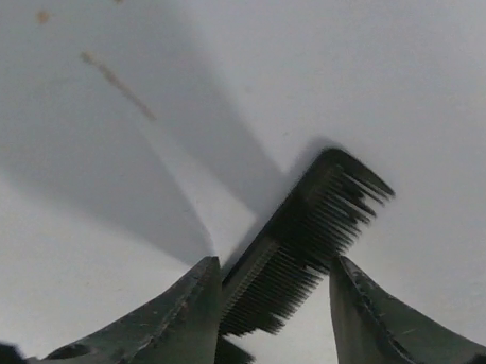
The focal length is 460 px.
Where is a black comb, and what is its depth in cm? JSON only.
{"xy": [311, 230], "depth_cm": 14.6}
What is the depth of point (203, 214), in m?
0.145
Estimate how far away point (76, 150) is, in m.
0.136
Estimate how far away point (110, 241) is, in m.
0.149
